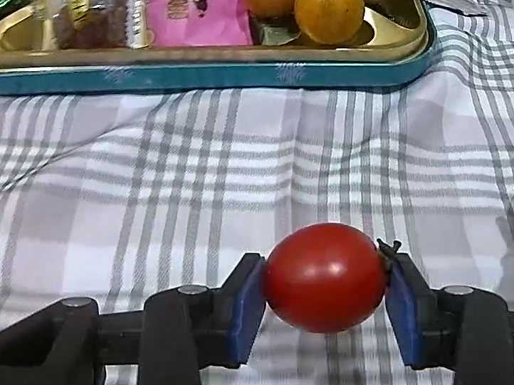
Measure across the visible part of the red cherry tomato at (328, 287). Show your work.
Actual size: about 3.1 cm
Edge pixels: (299, 229), (349, 328)
Size in the image = sqrt((349 - 299)^2 + (328 - 229)^2) = 111 px
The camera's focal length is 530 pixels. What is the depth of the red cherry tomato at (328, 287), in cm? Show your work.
Distance = focal length * actual size / size in the image = 530 * 3.1 / 111 = 14.8 cm
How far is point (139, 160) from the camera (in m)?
0.265
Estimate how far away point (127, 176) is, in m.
0.256
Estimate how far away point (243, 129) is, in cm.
28.8
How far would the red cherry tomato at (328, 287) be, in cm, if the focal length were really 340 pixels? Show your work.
Distance = focal length * actual size / size in the image = 340 * 3.1 / 111 = 9.5 cm
